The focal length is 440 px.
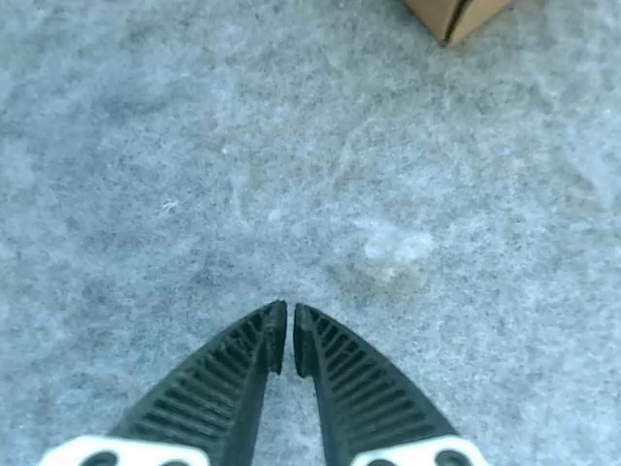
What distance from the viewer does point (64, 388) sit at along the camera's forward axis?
0.451 ft

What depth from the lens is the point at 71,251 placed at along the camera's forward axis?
14.5 centimetres

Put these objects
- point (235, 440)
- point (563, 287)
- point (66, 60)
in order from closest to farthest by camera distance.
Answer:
point (235, 440)
point (563, 287)
point (66, 60)

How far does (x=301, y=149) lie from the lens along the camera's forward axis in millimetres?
146

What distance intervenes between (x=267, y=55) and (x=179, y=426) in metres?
0.12

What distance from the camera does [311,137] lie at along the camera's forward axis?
0.15 m

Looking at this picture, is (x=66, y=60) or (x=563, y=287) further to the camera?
(x=66, y=60)

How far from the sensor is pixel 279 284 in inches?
5.48

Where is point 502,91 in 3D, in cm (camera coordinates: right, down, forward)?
(5.9, -4.7, 14.4)

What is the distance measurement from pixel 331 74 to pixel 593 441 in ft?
0.46

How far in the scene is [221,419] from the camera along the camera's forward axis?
8.3 centimetres

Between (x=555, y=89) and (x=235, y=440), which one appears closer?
(x=235, y=440)

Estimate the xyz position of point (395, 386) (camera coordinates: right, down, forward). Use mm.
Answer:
(15, 32, 92)

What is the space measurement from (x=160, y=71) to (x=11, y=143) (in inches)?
2.27

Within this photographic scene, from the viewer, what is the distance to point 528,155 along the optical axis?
0.14 m

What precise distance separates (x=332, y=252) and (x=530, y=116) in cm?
7.8

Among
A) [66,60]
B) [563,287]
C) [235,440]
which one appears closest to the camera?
[235,440]

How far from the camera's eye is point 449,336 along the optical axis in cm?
13.5

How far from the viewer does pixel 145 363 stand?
138 mm

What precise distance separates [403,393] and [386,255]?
5.6 cm

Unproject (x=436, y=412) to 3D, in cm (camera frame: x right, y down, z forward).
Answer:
(2.2, 3.4, 8.5)

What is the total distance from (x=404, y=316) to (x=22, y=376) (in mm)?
122

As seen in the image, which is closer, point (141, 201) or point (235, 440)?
point (235, 440)
